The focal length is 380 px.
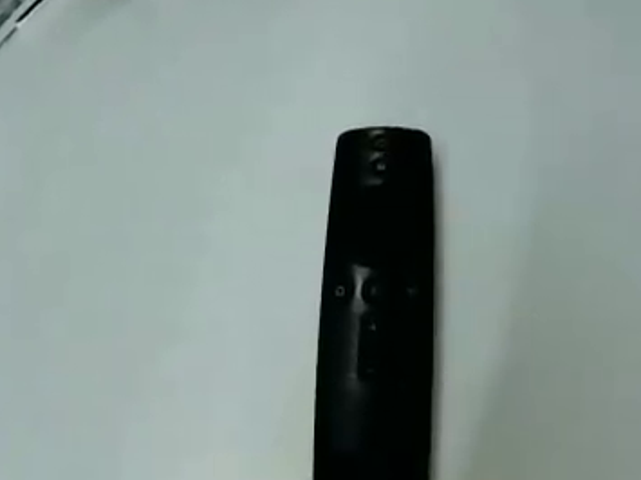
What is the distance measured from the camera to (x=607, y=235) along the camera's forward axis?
124 mm

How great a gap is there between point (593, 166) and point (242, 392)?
174 millimetres

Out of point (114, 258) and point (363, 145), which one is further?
point (114, 258)

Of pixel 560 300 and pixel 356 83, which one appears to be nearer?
pixel 560 300

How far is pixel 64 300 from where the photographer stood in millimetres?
164

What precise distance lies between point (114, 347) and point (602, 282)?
0.675 ft

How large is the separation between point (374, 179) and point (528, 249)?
0.211 ft

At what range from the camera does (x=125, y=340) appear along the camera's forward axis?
0.485ft

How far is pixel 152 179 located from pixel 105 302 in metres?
0.062

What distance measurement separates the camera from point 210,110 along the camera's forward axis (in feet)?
0.609

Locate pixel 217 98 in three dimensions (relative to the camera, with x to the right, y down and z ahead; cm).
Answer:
(-5.6, -7.6, 18.8)

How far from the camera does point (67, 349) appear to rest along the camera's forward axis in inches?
6.05

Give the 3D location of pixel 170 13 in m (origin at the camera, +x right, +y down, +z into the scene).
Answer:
(-0.121, -0.181, 0.245)

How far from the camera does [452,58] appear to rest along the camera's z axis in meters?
0.172

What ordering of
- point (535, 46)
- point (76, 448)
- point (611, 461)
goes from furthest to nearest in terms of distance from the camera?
point (535, 46)
point (76, 448)
point (611, 461)

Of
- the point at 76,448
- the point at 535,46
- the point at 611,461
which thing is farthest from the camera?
the point at 535,46

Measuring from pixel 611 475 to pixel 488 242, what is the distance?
0.341 ft

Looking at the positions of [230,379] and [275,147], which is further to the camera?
[275,147]

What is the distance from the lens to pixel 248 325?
0.455 feet

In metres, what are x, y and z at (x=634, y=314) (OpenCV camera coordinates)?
(0.122, 0.024, 0.110)

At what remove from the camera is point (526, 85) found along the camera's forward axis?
159 mm

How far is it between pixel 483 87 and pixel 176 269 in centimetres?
16.1

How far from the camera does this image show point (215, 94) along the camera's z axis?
0.190 m
